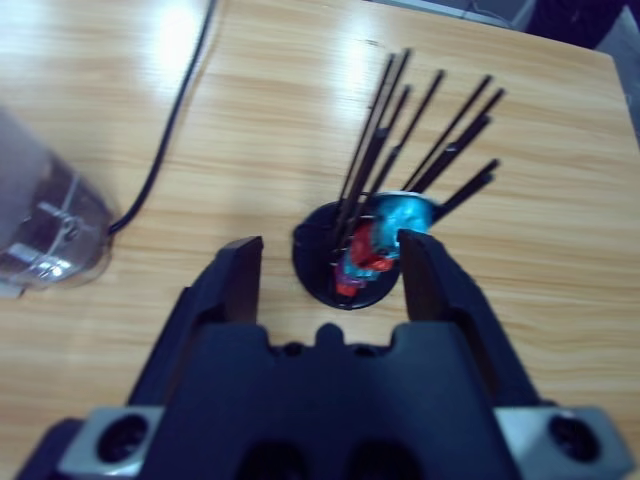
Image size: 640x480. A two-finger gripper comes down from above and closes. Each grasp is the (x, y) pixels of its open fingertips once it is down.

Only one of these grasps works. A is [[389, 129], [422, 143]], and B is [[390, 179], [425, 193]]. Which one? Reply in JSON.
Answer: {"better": "A", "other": "finger_hits_object"}

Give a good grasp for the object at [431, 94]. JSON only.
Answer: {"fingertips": [[395, 122], [423, 138]]}

